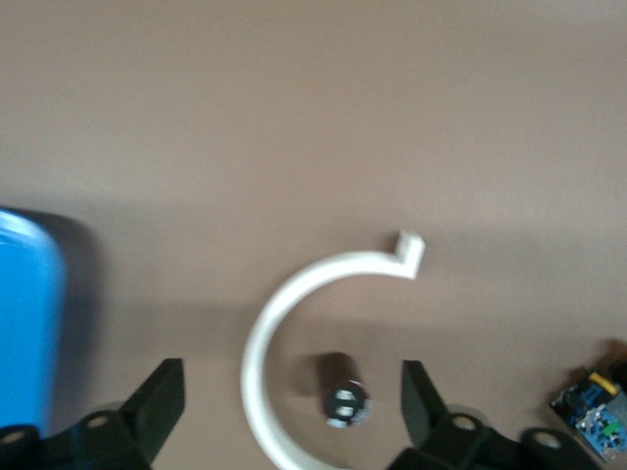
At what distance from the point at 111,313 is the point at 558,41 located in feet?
1.14

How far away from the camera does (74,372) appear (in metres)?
0.25

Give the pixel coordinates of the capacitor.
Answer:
[343, 391]

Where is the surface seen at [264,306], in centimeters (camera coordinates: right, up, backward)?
(-3.5, -4.5, -25.2)

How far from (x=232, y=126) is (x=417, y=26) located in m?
0.14

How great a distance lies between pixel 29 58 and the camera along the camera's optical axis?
240 mm

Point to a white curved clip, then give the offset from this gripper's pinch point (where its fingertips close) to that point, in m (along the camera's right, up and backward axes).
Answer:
[257,345], offset (-0.027, -0.004, -0.071)

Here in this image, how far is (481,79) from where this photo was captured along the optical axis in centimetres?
25.2

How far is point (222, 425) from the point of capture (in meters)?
0.25

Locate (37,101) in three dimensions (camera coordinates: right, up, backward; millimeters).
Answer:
(-179, 89, -241)

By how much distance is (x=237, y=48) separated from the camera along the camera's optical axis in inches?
9.65

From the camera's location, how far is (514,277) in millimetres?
258

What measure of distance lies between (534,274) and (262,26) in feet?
0.81

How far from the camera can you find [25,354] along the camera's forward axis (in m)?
0.24

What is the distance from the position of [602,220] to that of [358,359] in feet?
0.64

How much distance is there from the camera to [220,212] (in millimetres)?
248
